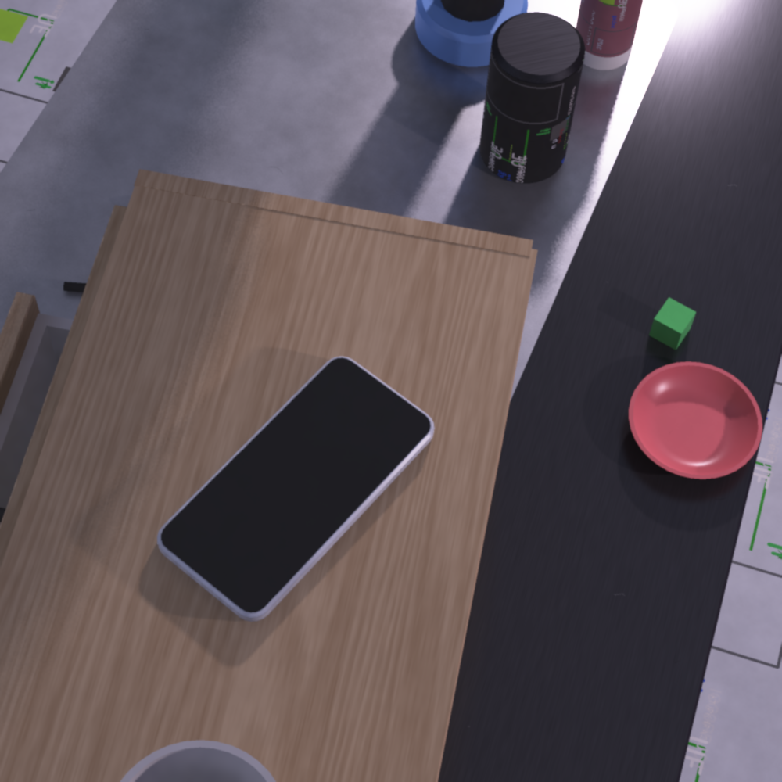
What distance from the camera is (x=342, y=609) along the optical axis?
0.79 meters

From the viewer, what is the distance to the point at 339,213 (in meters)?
0.91

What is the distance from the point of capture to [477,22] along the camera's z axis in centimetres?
126.1

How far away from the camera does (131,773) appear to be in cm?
63.9

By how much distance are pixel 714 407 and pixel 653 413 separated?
4.3cm

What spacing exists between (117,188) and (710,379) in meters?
0.46

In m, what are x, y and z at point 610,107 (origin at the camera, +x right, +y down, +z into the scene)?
(0.171, -0.221, 1.267)

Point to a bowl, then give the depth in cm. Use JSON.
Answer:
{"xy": [695, 420], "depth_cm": 112.5}

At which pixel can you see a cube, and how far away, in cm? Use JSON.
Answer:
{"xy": [672, 323], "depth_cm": 114.3}

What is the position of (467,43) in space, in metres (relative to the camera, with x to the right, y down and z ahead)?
(0.059, -0.269, 1.256)

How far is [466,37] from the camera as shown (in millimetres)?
1254

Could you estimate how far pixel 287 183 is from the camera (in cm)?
122.2

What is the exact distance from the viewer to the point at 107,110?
125.2cm

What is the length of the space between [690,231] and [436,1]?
0.27 m

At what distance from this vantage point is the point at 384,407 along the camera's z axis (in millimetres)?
839

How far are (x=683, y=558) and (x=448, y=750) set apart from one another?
206 mm

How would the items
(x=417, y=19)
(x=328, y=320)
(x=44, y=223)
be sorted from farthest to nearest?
(x=417, y=19) → (x=44, y=223) → (x=328, y=320)

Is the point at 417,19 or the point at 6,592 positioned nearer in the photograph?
the point at 6,592
